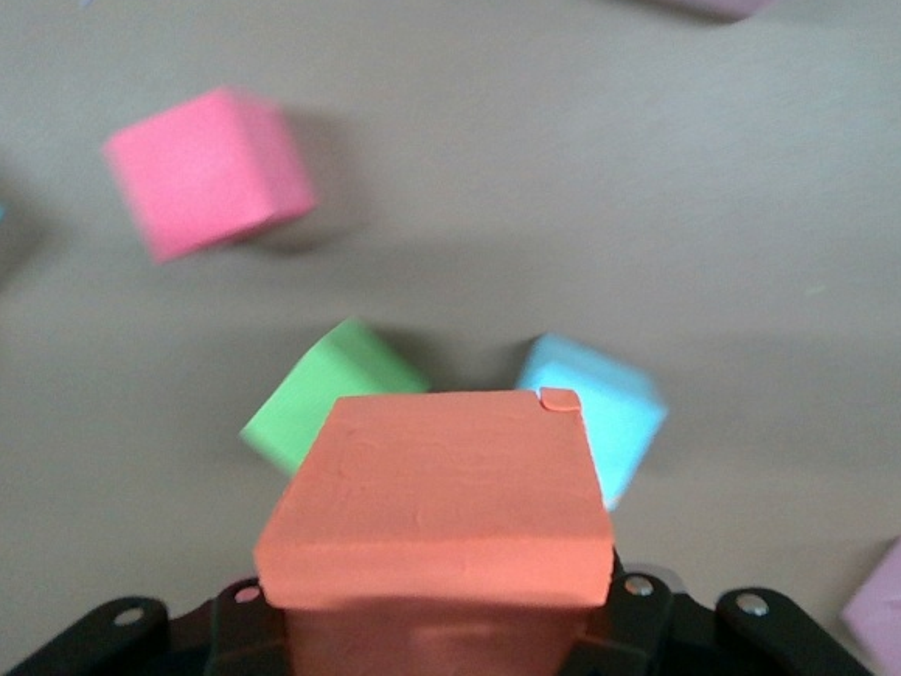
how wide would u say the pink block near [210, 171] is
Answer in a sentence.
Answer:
The breadth of the pink block near [210, 171] is about 8.7 centimeters.
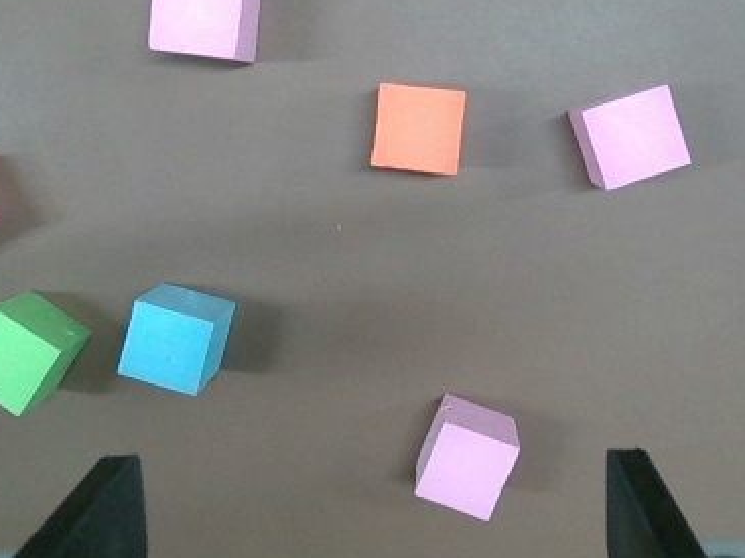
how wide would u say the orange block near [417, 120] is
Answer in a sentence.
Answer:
The breadth of the orange block near [417, 120] is about 6.0 centimeters.
